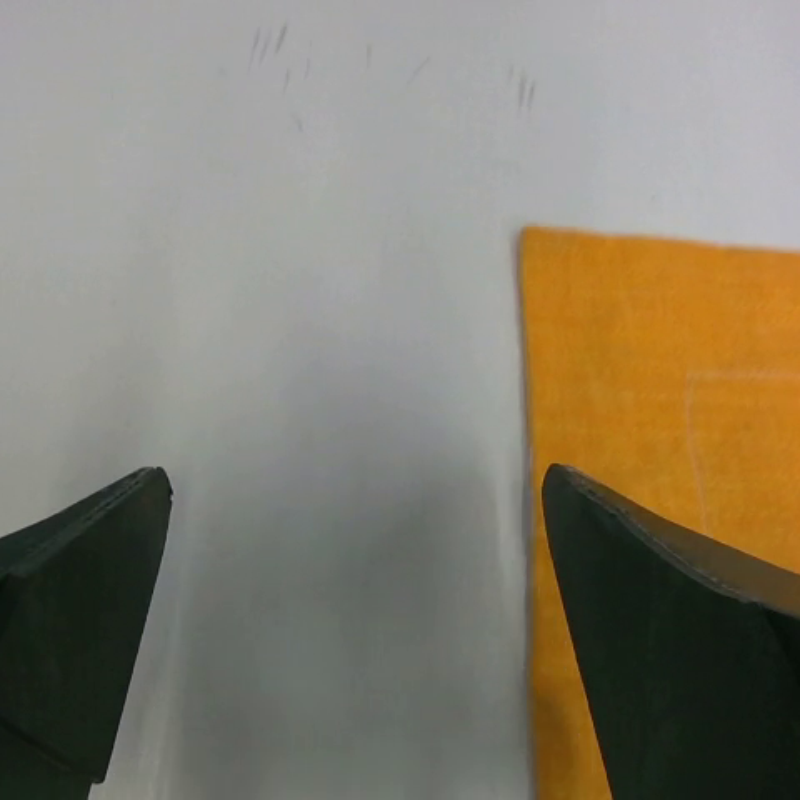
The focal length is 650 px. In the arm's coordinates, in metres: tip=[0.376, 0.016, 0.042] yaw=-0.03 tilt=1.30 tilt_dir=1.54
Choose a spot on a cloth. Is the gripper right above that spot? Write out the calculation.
Cloth: pixel (700, 375)
Going straight down, the gripper lands at: (352, 511)
Offset right in the image: about 0.098 m
Offset up in the image: about 0.038 m
Image right, in the arm's axes = (cos(yaw), sin(yaw)) = (cos(-0.03), sin(-0.03)) = (1.000, -0.030)
Image up, in the arm's axes = (-sin(yaw), cos(yaw)) = (0.030, 1.000)
Move = offset right * image right + offset up * image up = 0.098 * (1.000, -0.030) + 0.038 * (0.030, 1.000) = (0.099, 0.035) m
Target = tip + move = (0.376, 0.016) + (0.099, 0.035) = (0.475, 0.051) m
Length of the move = sqrt(0.099^2 + 0.035^2) = 0.105 m
Lined up (within 0.02 m)? 0.105 >= 0.02, so no
